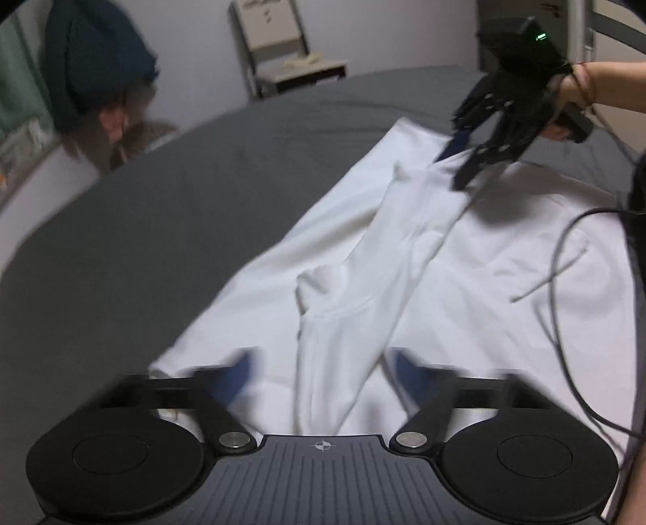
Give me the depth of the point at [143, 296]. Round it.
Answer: 29 centimeters.
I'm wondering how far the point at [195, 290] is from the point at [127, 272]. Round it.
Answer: 12 centimeters.
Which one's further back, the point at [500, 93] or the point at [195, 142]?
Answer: The point at [195, 142].
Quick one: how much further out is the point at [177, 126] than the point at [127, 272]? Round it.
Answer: 107 centimeters.
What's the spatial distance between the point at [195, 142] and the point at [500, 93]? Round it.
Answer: 57 centimeters.
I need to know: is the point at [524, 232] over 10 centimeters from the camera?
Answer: Yes.
